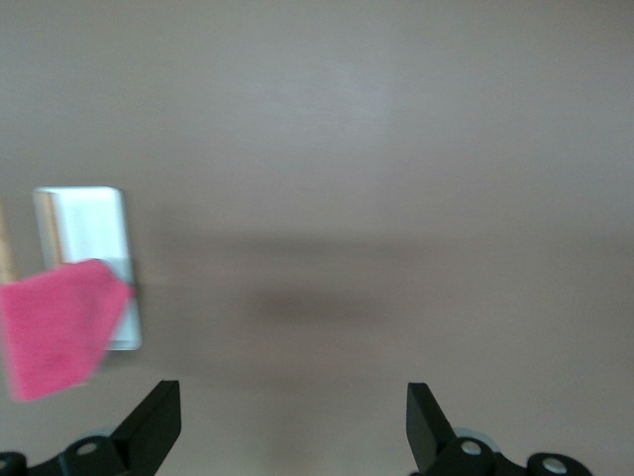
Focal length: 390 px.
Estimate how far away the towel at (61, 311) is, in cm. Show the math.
Physical size ≈ 13.5 cm
Endpoints: (48, 272), (85, 380)
Size in the image = √((85 - 48)² + (380 - 272)²) = 114 px
Distance = focal length × physical size / size in the image = 390 × 13.5 / 114 = 46.2 cm
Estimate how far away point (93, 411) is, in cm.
59.3
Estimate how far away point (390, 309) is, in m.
0.549
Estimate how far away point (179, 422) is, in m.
0.151
